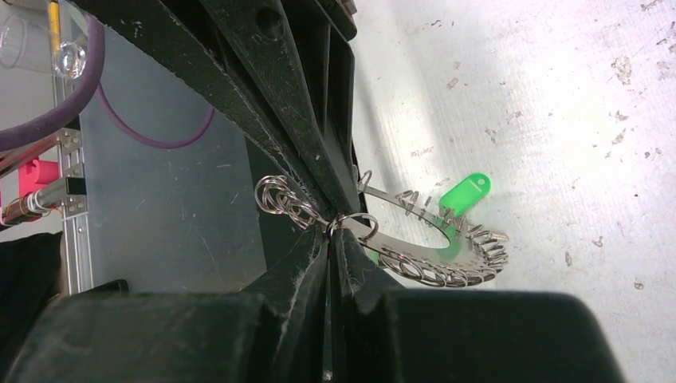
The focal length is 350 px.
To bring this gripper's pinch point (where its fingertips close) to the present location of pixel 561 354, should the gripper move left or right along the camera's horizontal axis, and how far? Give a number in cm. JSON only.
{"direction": "right", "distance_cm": 2.3}

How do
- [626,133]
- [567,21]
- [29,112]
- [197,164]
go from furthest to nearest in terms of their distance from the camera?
[29,112] → [197,164] → [567,21] → [626,133]

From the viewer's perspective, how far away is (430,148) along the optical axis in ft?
1.057

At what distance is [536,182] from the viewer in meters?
0.279

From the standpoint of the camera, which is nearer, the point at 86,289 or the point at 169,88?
the point at 169,88

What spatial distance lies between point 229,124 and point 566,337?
1.477 ft

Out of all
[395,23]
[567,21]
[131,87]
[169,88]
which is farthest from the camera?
[131,87]

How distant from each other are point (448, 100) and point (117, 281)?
542 millimetres

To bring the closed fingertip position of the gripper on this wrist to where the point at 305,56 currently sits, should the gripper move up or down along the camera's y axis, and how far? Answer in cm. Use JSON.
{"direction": "up", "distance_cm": 7.3}

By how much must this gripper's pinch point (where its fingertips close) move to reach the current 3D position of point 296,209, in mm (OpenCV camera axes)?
(-17, -9, 29)

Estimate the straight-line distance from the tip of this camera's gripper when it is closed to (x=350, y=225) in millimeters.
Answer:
10

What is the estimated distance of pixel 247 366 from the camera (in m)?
0.036

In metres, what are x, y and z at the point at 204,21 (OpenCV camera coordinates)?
(-0.040, -0.052, 0.105)

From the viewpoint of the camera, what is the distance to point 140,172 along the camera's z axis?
1.740ft

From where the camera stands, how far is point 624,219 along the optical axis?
0.824 ft

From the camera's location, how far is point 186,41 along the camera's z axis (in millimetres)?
108

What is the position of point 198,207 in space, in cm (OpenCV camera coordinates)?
(-18.4, 2.2, 46.4)

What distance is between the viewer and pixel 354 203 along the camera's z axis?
14.6 centimetres

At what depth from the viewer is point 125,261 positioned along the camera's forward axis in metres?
0.538

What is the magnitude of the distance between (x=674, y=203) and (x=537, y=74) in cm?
13.3

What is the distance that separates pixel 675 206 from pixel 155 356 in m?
0.328

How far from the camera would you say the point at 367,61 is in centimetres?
35.7

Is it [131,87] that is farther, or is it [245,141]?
[131,87]

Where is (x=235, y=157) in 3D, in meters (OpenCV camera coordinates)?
(-0.126, -0.042, 0.436)

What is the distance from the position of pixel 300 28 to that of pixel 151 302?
0.425 ft

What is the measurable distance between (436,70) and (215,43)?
259 millimetres

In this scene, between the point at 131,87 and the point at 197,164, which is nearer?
the point at 197,164
